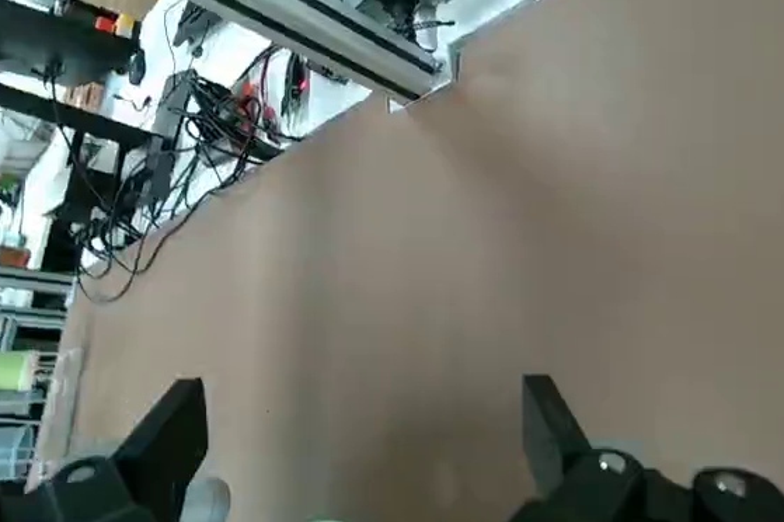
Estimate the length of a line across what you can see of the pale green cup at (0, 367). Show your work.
Real size ≈ 6.6 cm
Endpoints: (0, 352), (0, 389)
Apparent size = 389 − 352 = 37 px
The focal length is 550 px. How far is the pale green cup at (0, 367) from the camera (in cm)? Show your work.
Depth = focal length × real size / apparent size = 550 × 6.6 / 37 = 98.1 cm
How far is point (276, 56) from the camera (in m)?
0.764
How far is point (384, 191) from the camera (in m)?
0.506
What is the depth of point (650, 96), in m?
0.337
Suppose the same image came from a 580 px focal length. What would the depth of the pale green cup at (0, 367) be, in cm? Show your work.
Depth = focal length × real size / apparent size = 580 × 6.6 / 37 = 103.5 cm
